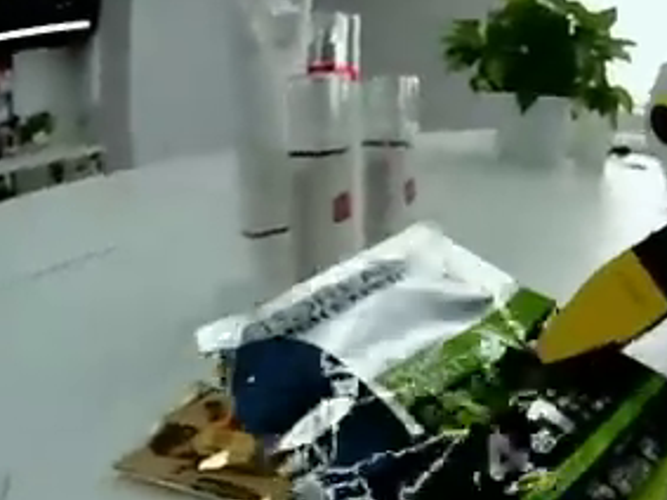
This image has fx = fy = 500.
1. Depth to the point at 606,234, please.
0.385 m
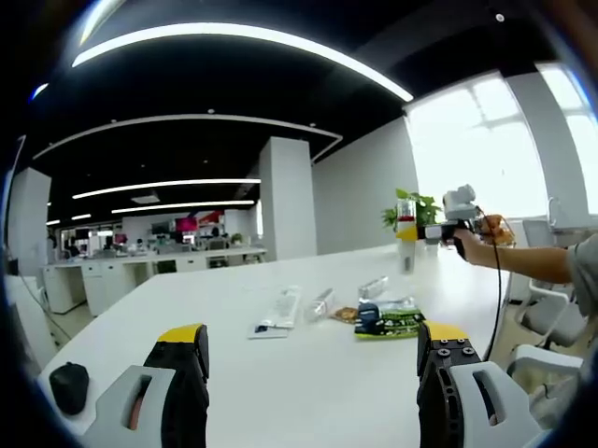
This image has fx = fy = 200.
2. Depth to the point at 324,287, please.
0.541 m
